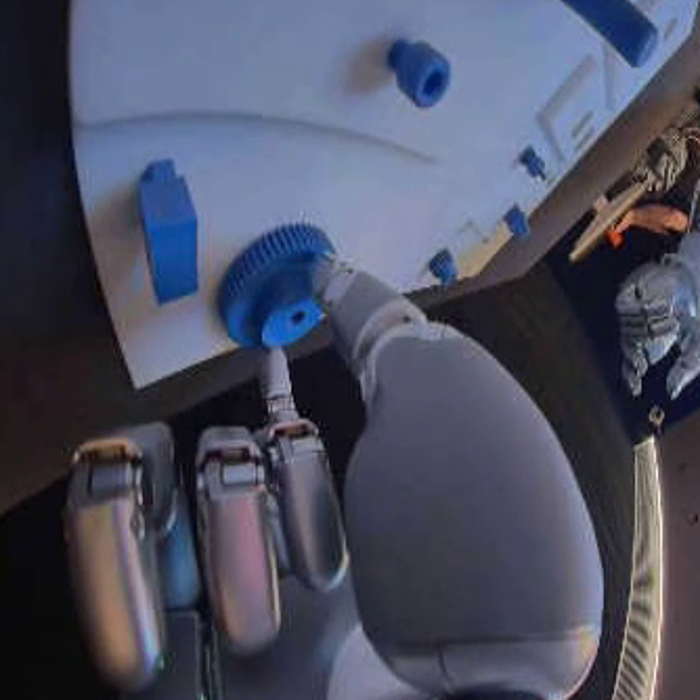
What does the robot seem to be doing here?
It seems to be placing or removing a part on an assembly board.

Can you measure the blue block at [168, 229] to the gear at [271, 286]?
approx. 6.1 centimeters

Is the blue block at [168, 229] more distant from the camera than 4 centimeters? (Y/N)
Y

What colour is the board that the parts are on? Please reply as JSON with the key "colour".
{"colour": "white"}

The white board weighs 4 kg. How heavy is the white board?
4 kg

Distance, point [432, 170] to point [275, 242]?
approx. 8.8 centimeters

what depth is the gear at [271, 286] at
approx. 11.4 centimeters

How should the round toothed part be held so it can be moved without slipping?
Pinch its raised hub firmly.

